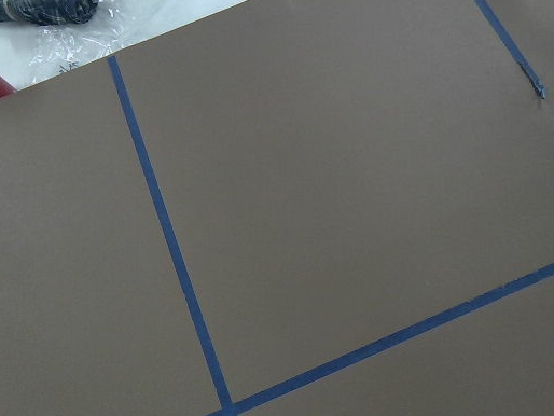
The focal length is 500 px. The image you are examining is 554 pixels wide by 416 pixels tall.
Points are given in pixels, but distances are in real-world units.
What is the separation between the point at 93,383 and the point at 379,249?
0.29 m

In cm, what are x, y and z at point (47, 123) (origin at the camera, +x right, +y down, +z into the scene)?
(-24.7, -9.1, 54.9)

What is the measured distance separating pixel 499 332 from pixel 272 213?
0.764ft

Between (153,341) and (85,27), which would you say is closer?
(153,341)

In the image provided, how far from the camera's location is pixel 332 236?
478 mm

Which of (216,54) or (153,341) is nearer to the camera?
(153,341)

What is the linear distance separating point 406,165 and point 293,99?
137 mm

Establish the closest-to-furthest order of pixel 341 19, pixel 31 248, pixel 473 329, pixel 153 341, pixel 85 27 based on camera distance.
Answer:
1. pixel 473 329
2. pixel 153 341
3. pixel 31 248
4. pixel 341 19
5. pixel 85 27

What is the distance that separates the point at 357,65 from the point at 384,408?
34.0cm

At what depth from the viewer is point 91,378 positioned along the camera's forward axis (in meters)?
0.47

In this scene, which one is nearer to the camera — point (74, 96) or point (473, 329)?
point (473, 329)

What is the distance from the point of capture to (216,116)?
529 mm

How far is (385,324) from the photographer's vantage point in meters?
0.45

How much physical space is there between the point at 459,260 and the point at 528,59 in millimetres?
229

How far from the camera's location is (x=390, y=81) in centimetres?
51.9

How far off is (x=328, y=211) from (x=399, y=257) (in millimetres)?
80

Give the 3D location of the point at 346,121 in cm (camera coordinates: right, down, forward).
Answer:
(7.2, -8.9, 51.2)

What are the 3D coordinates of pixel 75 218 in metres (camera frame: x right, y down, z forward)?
(-0.202, 0.010, 0.513)

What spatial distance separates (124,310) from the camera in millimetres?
480

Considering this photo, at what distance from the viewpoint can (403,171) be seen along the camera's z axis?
48.9 cm

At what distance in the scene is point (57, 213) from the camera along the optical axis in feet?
1.70

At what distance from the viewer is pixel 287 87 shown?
20.87 inches

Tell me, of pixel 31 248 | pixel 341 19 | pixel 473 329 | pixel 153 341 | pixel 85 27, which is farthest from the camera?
pixel 85 27
